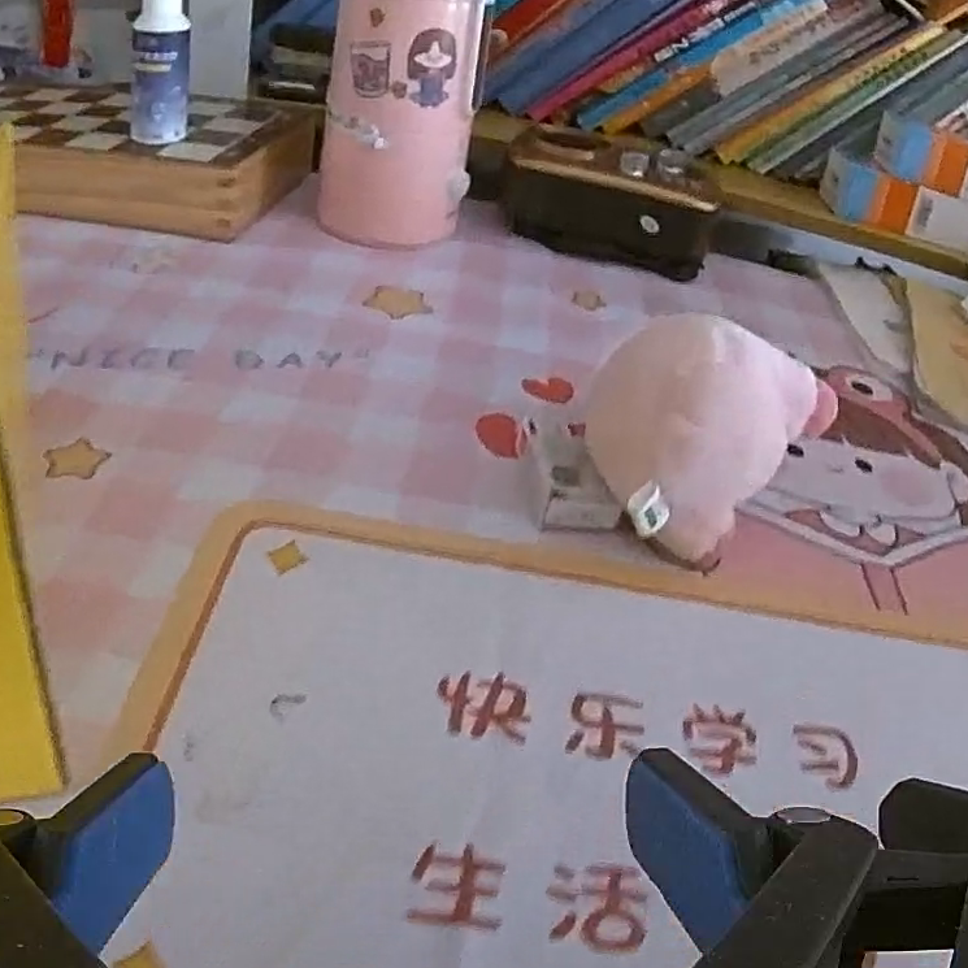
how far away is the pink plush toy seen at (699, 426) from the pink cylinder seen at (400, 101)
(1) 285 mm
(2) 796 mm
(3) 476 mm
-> 1
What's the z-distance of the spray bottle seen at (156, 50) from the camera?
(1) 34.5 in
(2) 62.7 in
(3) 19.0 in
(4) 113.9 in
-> 3
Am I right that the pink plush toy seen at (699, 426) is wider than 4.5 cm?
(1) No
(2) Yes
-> 2
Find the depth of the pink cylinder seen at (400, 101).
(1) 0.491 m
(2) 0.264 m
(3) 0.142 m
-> 1
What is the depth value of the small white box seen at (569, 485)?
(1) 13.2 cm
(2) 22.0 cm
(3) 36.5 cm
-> 3
